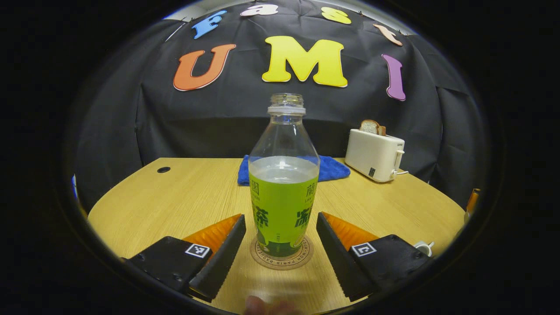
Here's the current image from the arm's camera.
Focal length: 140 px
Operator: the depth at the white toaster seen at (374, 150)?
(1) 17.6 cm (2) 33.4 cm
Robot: (2)
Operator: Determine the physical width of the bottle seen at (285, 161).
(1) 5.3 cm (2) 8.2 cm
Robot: (1)
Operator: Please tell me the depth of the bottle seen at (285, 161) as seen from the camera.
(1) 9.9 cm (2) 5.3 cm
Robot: (1)
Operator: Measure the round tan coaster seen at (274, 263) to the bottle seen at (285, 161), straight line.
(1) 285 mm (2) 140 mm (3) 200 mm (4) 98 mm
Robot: (2)
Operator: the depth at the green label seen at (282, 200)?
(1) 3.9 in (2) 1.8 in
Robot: (1)
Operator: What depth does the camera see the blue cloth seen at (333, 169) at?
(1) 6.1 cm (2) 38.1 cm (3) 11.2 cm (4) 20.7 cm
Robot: (2)
